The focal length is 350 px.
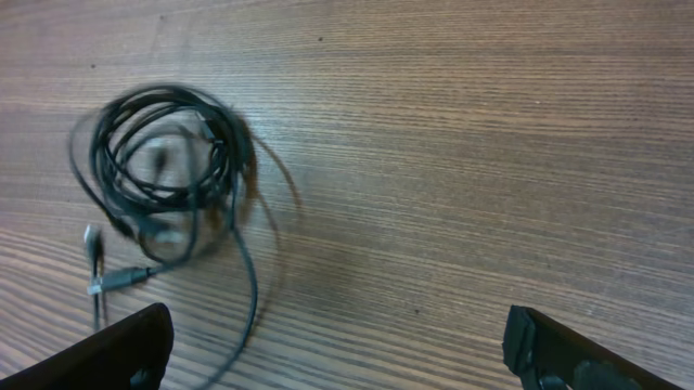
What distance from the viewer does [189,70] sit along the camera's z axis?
0.978 ft

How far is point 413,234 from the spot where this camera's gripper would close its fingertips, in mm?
124

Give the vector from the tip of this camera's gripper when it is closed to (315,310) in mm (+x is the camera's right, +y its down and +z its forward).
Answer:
(-18, 38, 124)

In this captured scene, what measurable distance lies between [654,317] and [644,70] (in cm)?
13.2

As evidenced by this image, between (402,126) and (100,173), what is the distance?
25.1 cm

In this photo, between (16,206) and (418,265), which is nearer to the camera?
(418,265)

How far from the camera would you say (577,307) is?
0.178 m

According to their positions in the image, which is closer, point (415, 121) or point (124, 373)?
point (124, 373)

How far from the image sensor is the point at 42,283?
0.962 ft

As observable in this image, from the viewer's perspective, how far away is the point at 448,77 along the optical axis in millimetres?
227

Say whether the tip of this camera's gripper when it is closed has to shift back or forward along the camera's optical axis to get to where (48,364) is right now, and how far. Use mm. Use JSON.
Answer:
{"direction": "back", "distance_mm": 33}

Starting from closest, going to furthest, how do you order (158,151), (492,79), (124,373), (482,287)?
(124,373) → (482,287) → (492,79) → (158,151)

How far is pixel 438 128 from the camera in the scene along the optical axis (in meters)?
0.222

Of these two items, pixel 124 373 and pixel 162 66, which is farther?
pixel 162 66

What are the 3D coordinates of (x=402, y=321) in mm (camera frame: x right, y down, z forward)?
(34, 73, 202)

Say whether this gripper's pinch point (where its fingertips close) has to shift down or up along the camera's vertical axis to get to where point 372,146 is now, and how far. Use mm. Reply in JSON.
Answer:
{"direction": "up", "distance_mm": 66}

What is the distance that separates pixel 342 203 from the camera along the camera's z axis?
9.03 inches

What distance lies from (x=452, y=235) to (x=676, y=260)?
0.105 m

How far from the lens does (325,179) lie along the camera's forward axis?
236mm

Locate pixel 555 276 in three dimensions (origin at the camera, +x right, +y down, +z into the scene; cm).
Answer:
(11.2, 4.4, 18.4)

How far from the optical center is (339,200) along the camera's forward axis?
0.230m

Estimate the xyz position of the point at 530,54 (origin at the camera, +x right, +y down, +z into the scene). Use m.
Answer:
(0.115, -0.086, 0.215)

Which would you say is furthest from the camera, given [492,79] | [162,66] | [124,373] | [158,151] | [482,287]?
[162,66]

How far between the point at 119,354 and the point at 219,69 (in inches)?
10.24

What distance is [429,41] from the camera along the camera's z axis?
0.778 feet

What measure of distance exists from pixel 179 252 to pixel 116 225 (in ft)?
0.229

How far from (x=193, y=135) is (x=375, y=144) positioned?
150 mm
